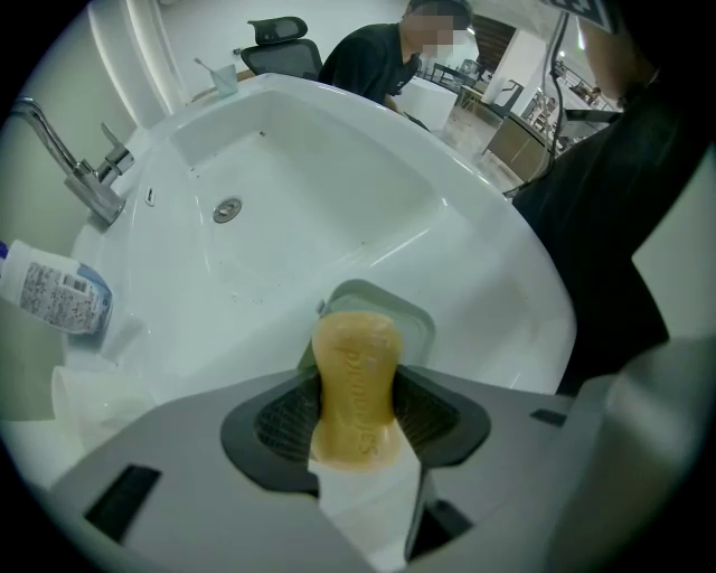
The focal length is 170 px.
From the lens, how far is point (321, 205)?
0.928 ft

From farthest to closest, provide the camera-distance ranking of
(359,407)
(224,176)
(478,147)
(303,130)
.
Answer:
(478,147), (224,176), (303,130), (359,407)

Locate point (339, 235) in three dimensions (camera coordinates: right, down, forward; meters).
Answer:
(-0.029, -0.078, 0.263)

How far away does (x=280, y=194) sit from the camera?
0.297 meters

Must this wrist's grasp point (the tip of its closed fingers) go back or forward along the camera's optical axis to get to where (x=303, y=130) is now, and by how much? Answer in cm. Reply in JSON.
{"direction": "forward", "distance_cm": 15.7}

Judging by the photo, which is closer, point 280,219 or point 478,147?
point 280,219

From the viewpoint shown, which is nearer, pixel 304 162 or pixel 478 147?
pixel 304 162

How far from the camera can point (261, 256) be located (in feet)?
0.838

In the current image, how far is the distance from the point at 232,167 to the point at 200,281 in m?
0.306

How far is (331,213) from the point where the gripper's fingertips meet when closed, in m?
0.247

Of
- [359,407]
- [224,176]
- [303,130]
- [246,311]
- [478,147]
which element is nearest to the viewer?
[359,407]

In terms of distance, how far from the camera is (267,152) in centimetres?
33.2

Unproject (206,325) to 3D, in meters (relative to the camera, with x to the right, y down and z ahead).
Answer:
(-0.234, 0.063, 0.206)

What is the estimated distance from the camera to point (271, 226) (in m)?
0.274

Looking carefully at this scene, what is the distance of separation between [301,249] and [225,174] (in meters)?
0.323

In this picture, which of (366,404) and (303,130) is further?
(303,130)

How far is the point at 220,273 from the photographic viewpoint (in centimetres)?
23.9

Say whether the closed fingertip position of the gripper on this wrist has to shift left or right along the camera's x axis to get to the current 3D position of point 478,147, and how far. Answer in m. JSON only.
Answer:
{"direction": "right", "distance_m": 1.637}

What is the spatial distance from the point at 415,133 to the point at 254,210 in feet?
0.991

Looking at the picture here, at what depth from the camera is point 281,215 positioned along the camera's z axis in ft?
0.926

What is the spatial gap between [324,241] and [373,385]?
228 millimetres

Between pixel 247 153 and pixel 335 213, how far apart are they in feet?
1.112

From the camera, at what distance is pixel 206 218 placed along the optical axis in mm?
270

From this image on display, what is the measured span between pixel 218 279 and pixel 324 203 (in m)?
0.226

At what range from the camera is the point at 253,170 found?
31.4cm

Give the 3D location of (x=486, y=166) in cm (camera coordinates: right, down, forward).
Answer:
(154.3, -142.4, 149.0)

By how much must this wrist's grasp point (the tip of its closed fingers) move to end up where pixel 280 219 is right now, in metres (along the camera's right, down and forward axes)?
(-0.148, -0.170, 0.169)
